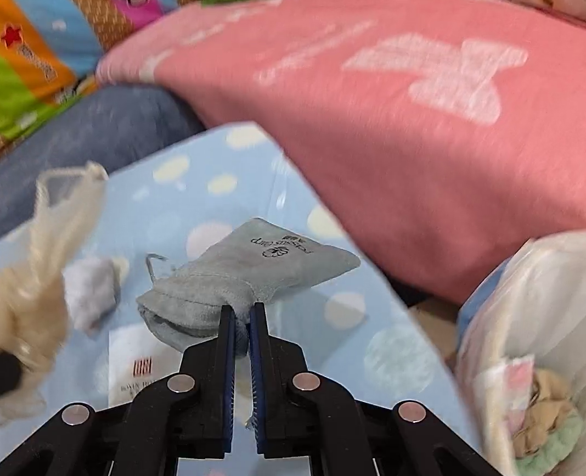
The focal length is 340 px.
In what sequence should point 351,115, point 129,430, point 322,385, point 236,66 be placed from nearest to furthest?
point 129,430, point 322,385, point 351,115, point 236,66

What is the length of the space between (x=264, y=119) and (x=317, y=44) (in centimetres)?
17.1

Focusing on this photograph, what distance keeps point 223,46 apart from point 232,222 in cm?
44.2

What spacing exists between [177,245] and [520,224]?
0.332m

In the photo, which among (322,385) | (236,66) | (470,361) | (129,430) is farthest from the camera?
(236,66)

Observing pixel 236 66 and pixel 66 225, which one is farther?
pixel 236 66

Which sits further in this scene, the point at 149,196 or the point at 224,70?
the point at 224,70

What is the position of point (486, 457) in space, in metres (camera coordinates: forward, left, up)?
(0.144, -0.119, -0.126)

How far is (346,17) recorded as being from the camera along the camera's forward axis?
579 millimetres

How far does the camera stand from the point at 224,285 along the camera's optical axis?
0.422ft

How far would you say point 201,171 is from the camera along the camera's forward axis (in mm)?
389

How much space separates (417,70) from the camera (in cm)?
37.0

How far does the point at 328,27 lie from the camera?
55.2cm

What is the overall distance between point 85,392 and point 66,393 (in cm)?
2.2

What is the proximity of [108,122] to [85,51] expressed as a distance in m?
0.386

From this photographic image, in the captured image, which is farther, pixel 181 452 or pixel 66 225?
pixel 66 225

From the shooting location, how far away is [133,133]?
61.5 cm

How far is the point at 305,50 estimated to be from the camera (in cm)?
47.2

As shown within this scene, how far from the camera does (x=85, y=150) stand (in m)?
0.572

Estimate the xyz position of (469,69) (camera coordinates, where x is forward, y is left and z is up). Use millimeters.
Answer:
(361, -239, 213)

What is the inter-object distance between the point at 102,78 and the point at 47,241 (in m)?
0.955

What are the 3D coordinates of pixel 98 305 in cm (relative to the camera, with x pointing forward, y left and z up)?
(25.4, 16.5, -5.9)

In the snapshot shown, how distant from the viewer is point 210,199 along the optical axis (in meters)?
0.349
